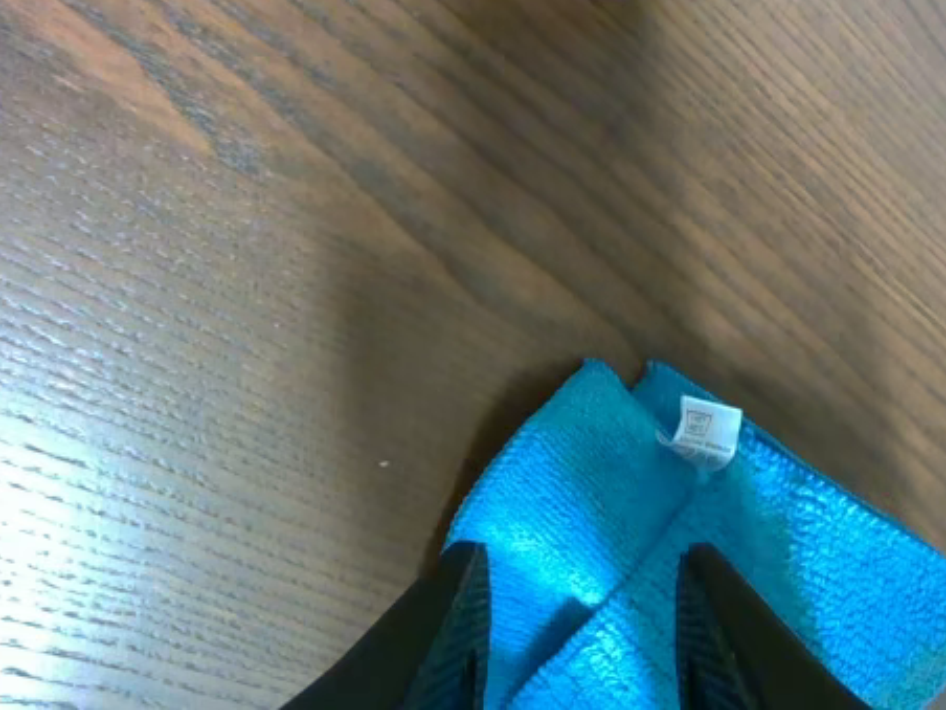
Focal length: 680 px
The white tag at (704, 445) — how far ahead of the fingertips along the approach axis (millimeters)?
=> The white tag at (704, 445) is 95 mm ahead.
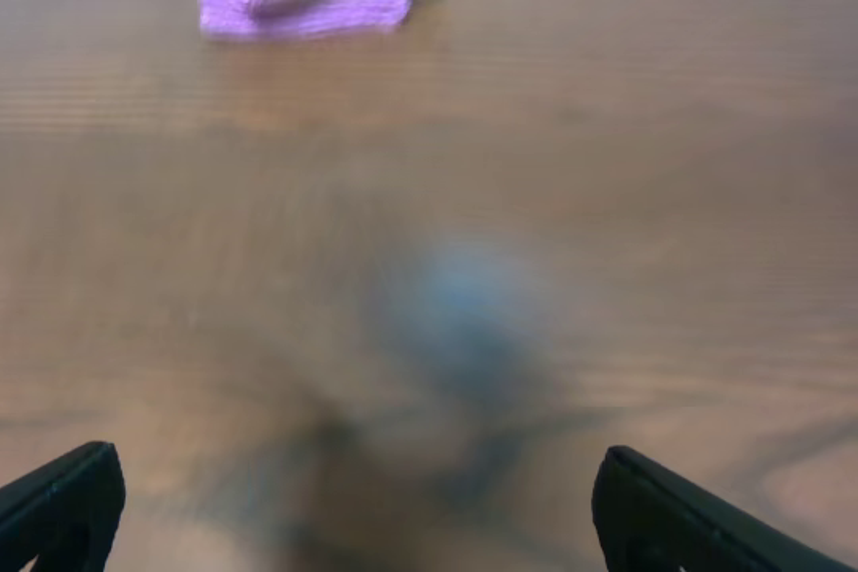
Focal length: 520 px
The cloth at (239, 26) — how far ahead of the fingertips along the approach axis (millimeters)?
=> The cloth at (239, 26) is 333 mm ahead.
